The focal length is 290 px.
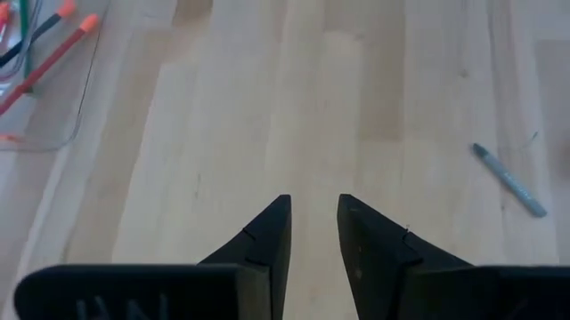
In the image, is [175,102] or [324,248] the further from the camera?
[175,102]

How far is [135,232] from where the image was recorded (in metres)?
0.29

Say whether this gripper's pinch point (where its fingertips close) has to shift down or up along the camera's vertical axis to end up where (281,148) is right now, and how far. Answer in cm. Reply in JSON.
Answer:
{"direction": "up", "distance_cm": 3.5}

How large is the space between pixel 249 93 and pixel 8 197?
0.932ft

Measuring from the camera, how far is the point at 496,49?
1.055ft

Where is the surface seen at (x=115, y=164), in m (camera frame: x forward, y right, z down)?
(0.312, -0.187, 0.001)

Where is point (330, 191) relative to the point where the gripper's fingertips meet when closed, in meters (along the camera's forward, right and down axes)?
(0.181, 0.034, 0.010)

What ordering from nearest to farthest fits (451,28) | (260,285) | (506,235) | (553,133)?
(260,285), (506,235), (553,133), (451,28)

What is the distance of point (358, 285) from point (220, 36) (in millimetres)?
339

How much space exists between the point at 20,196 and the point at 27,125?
0.271 feet

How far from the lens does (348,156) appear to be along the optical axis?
299 millimetres

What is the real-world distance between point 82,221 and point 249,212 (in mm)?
176

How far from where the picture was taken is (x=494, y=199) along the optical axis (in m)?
0.28

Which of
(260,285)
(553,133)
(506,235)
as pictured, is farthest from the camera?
(553,133)

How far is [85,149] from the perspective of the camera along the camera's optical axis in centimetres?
31.8

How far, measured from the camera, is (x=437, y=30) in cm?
33.2

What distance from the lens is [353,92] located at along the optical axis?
31.7 cm

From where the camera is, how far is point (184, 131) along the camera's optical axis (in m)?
0.32

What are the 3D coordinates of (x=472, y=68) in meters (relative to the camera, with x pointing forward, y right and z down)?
(0.317, 0.205, -0.104)

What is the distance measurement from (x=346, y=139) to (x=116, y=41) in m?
0.31

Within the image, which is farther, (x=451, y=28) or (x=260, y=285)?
(x=451, y=28)

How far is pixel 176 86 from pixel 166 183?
11.4cm

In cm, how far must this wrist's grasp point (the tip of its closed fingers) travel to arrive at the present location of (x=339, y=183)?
18.8

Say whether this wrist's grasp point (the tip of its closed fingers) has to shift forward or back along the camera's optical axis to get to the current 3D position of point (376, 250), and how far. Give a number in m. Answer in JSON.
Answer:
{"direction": "back", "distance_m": 0.040}

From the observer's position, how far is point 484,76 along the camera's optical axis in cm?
31.4

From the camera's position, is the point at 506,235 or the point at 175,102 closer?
the point at 506,235

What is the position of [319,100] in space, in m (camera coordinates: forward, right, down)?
(0.317, 0.035, -0.069)
